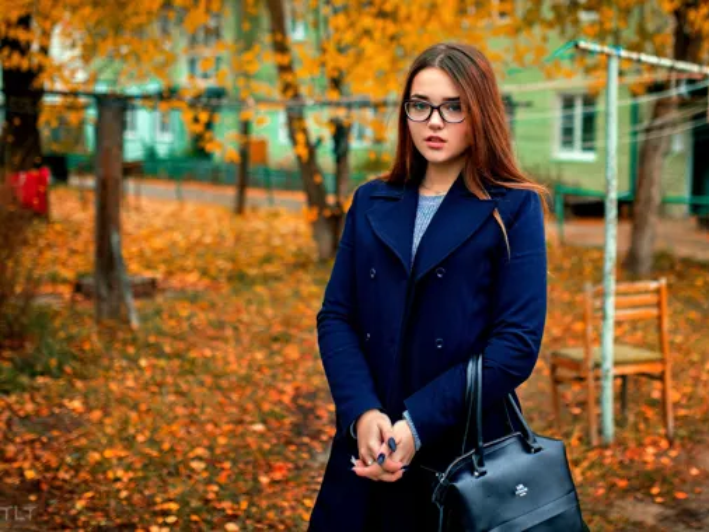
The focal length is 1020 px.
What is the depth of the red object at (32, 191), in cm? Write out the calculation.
Edge pixels: (43, 165), (43, 216)
Real span: about 38.3 cm
Span in the image = 216 - 165 = 51 px
Depth = focal length * real span / span in the image = 1020 * 38.3 / 51 = 766.0 cm
